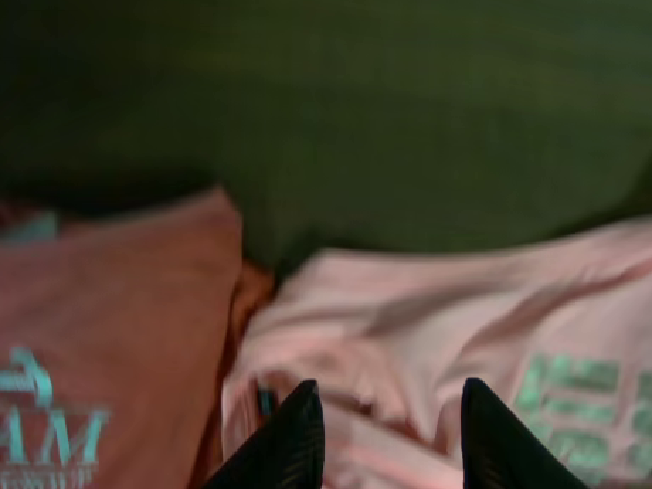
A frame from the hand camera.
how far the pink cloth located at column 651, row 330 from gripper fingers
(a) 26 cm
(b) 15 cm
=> (a)
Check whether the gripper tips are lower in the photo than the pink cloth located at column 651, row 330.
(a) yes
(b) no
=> (a)
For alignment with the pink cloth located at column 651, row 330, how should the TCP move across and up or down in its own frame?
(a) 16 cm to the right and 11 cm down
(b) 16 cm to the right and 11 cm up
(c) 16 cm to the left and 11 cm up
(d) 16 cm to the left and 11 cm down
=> (a)
